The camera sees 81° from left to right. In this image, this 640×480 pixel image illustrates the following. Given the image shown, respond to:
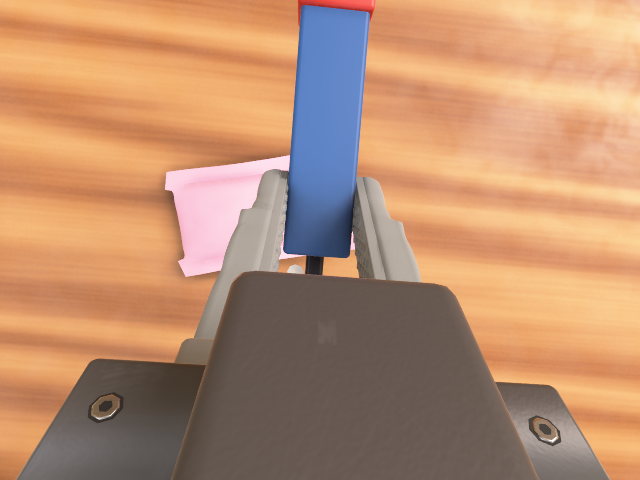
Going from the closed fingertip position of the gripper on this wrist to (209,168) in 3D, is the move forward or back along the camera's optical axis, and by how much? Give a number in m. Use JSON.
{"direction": "forward", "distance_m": 0.105}

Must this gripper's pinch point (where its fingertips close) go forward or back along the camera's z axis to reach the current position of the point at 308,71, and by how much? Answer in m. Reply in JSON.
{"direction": "back", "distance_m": 0.018}

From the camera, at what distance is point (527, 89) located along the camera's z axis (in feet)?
0.957

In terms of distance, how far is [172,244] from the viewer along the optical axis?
0.286 meters

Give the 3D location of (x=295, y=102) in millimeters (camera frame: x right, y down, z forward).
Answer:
(-10, -55, 150)

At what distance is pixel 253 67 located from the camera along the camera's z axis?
282 mm

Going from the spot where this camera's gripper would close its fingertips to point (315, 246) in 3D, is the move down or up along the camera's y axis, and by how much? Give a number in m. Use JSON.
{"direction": "down", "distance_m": 0.025}

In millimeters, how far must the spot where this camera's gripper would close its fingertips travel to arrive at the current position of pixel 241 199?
116

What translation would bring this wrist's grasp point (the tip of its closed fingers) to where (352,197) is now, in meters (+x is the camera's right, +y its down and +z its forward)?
(0.013, 0.005, -0.015)

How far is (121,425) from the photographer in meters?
0.053

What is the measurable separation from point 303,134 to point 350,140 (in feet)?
0.063

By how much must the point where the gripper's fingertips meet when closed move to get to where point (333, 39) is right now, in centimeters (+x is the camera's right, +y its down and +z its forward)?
(0.5, -5.8, -1.9)

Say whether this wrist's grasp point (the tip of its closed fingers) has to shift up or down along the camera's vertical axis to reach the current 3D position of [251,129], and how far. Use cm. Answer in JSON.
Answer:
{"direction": "up", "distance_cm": 6.2}

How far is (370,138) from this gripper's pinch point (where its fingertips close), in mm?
139

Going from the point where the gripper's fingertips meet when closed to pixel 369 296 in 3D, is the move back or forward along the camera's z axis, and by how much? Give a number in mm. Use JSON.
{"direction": "back", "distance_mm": 119}

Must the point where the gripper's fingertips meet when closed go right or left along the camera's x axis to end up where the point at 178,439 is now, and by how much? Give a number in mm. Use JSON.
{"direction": "left", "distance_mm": 20}

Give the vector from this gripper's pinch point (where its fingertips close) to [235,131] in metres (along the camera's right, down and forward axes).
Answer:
(-0.065, -0.060, 0.116)

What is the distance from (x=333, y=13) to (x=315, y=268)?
0.105 meters

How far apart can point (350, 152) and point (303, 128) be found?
2.1 cm

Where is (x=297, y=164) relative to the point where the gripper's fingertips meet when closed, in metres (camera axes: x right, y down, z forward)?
(-0.009, -0.008, -0.017)
